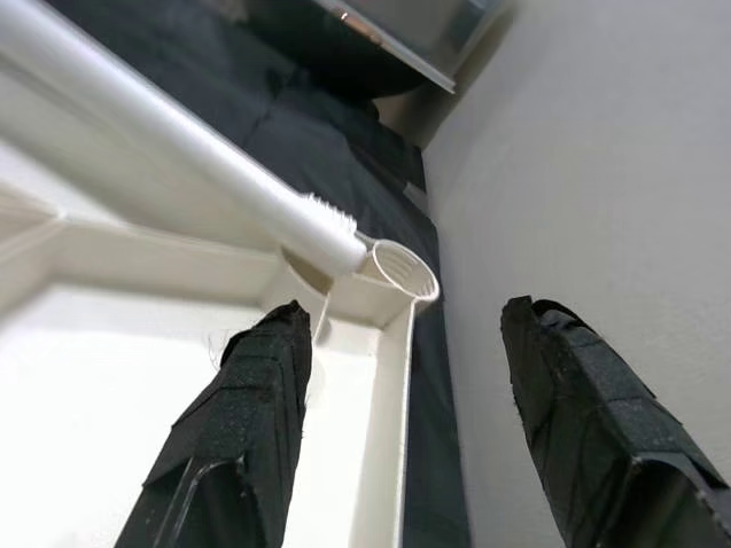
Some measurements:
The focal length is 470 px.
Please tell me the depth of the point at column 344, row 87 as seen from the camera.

about 0.776 meters

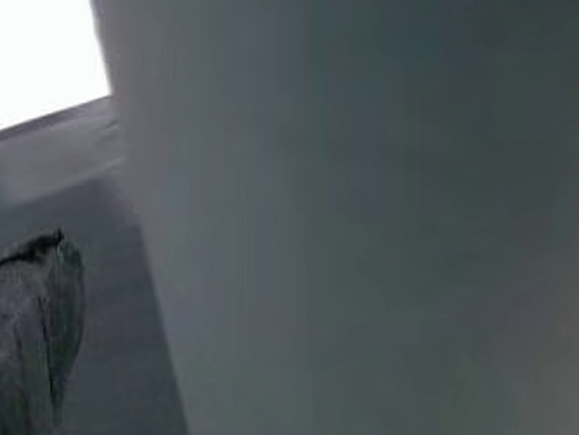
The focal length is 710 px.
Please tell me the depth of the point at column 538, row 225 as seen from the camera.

about 0.047 meters

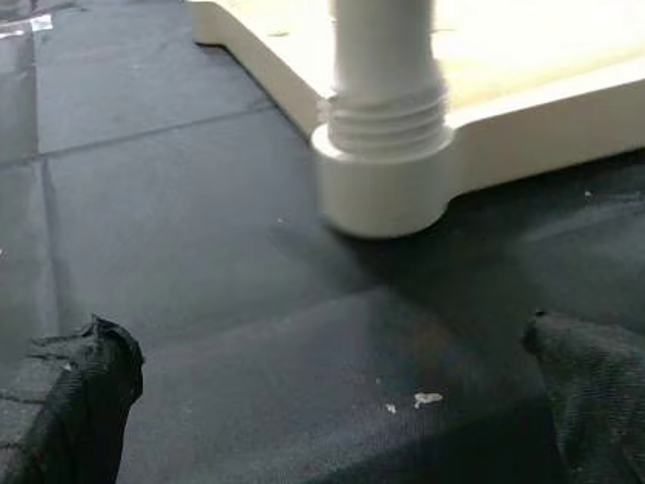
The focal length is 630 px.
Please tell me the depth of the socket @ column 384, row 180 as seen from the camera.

about 0.229 meters

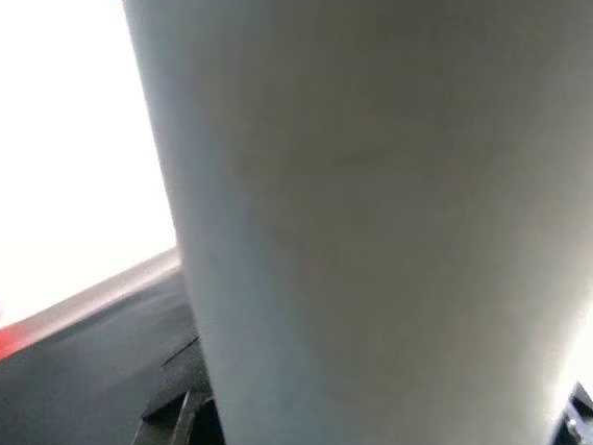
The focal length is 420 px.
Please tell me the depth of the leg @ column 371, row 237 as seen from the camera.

about 0.043 meters

